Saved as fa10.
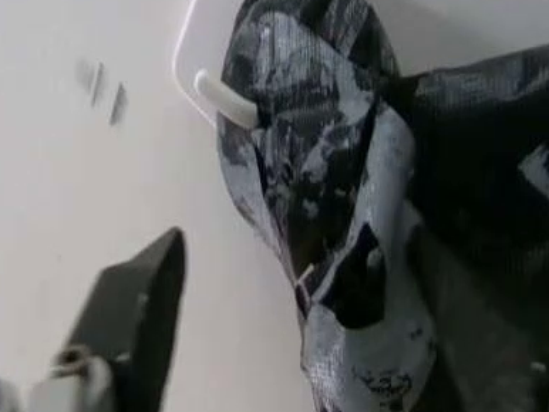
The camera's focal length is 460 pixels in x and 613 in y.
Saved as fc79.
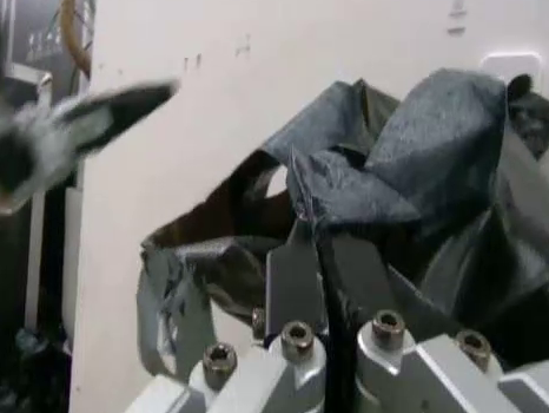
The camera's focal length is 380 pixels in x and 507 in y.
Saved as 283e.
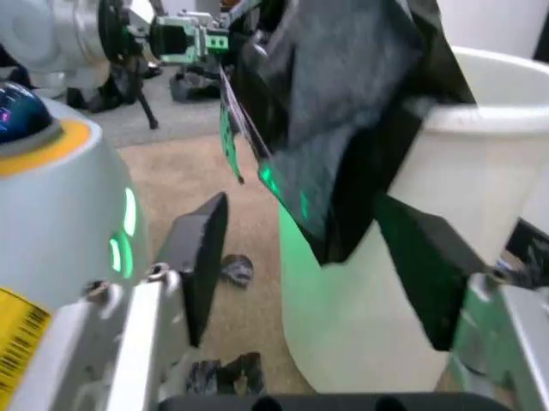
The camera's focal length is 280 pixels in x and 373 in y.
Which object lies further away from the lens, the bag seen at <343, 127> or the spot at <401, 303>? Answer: spot at <401, 303>
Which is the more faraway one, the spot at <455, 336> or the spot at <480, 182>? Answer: spot at <480, 182>
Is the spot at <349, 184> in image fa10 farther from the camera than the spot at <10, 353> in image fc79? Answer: no
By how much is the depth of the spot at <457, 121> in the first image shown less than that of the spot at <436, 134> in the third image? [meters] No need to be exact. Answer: 0.03
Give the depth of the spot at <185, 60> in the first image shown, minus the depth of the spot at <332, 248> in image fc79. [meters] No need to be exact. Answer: 0.10
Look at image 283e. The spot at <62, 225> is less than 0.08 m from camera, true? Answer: no
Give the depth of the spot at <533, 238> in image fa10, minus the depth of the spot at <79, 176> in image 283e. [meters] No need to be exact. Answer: -0.04
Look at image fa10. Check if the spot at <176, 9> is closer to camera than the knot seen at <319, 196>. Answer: no
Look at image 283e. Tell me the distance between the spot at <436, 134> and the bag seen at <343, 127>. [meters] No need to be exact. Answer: 0.06
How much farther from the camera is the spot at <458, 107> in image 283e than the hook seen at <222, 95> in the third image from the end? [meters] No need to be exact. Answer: 0.02
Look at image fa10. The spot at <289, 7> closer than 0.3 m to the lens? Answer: yes
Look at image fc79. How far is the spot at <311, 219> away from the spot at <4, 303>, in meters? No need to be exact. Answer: 1.26
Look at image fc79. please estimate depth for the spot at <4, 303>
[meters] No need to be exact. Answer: 1.09
